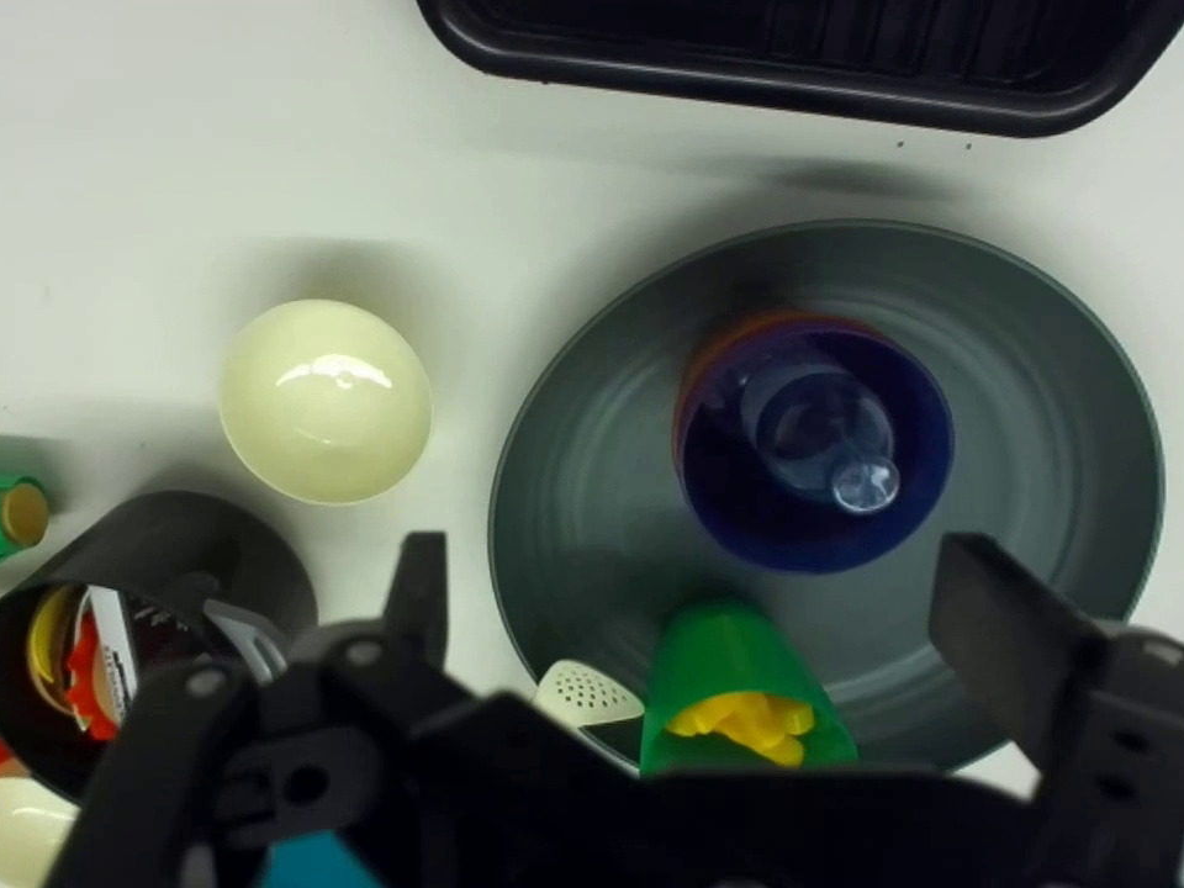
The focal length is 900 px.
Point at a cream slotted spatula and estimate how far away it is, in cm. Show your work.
Pixel: (582, 694)
Endpoints: (544, 675), (622, 721)
Span in pixels = sqrt((622 - 544)^2 + (721 - 675)^2) = 91 px
True span ≈ 3.8 cm
Distance from the camera = focal length * true span / span in pixels = 900 * 3.8 / 91 = 37.6 cm
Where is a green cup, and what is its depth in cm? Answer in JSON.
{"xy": [724, 655], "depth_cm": 34.5}
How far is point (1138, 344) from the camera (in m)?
0.35
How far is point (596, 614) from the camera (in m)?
0.40
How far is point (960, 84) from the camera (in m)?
0.31
